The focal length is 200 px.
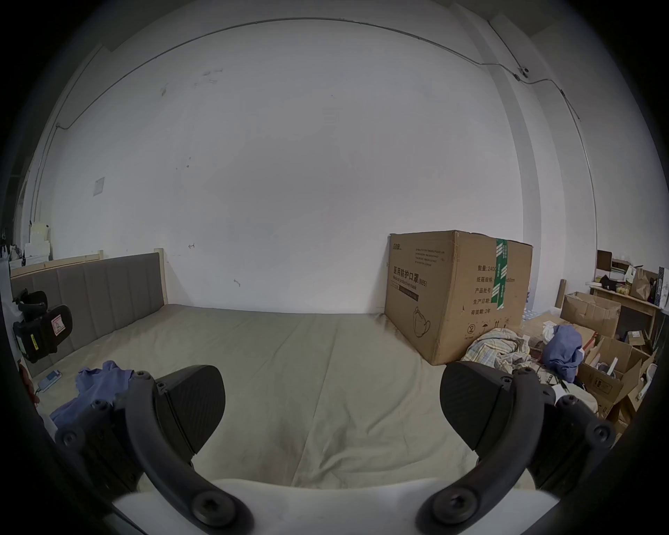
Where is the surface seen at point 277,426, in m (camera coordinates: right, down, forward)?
(-0.135, 0.376, 0.361)

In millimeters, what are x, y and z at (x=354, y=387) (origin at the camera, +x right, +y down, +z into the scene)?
(61, 361, 526)

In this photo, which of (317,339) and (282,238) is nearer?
(317,339)

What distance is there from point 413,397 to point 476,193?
1.446 meters

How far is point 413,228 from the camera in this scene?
1176mm

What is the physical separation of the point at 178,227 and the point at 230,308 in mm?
652

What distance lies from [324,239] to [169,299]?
1.186 m

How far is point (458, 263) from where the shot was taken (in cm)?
57.9

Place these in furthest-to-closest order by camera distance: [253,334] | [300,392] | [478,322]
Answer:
[253,334] → [478,322] → [300,392]

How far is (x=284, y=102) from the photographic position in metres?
0.991

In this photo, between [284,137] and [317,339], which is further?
[284,137]

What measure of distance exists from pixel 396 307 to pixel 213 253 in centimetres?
113.7

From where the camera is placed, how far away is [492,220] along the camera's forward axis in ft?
3.990

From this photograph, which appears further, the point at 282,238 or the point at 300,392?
the point at 282,238

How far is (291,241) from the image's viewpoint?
44.30 inches

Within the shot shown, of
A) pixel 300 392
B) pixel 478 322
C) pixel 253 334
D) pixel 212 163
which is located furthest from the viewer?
pixel 212 163

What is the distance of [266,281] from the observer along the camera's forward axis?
1140 mm

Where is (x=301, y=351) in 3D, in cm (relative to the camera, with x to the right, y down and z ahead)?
(-13.1, 32.8, 72.8)

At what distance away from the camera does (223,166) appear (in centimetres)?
101.7

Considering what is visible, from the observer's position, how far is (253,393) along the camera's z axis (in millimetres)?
462

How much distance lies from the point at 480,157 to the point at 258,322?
1961mm

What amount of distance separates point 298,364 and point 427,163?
1.378 m

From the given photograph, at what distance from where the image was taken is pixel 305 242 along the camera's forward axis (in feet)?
3.721
